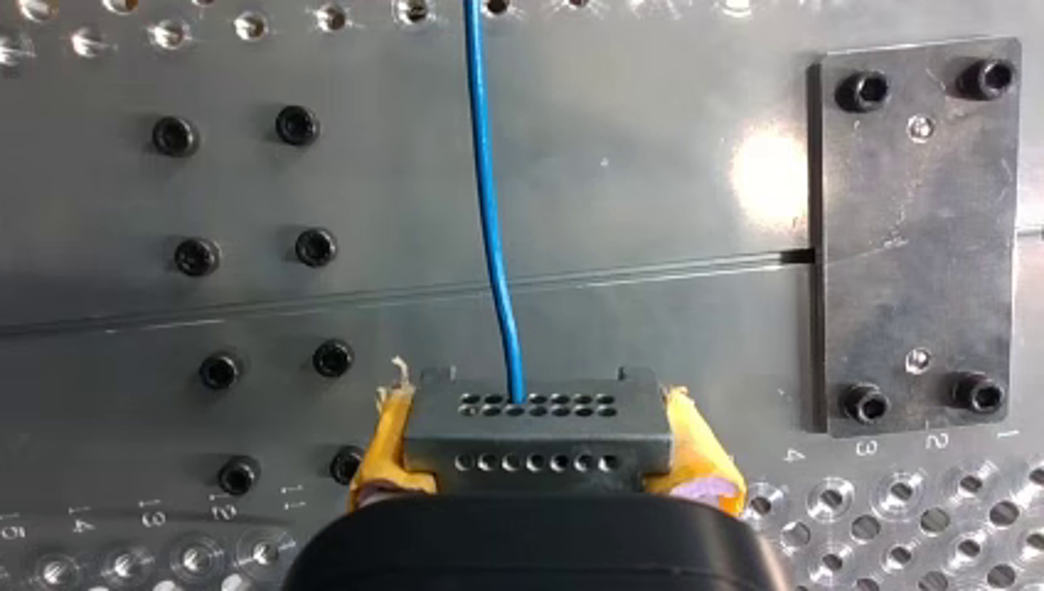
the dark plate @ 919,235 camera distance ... 191 mm
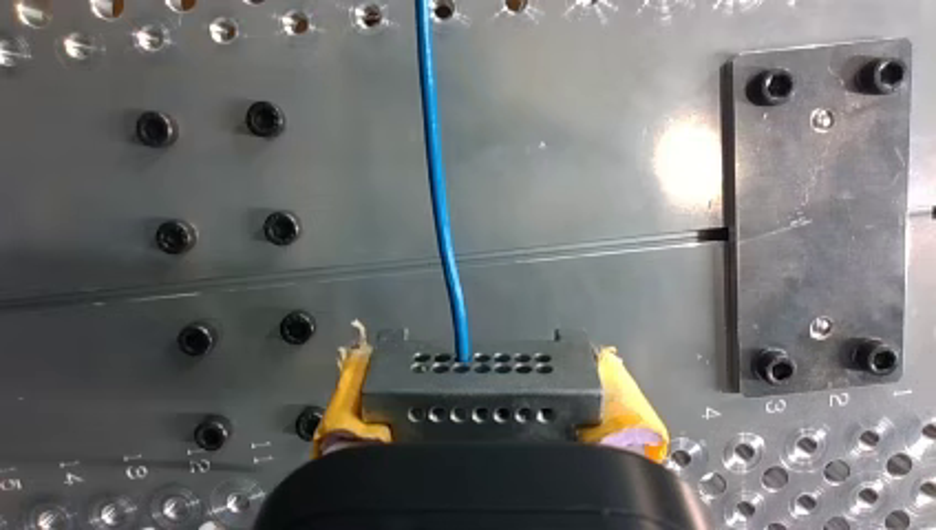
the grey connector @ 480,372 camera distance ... 118 mm
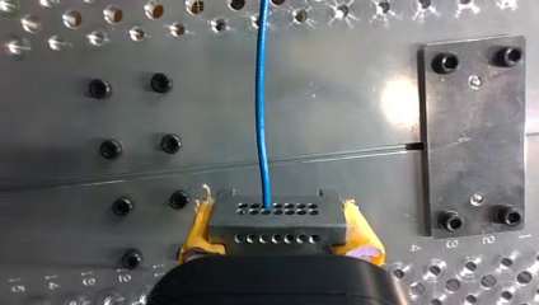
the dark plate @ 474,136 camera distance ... 194 mm
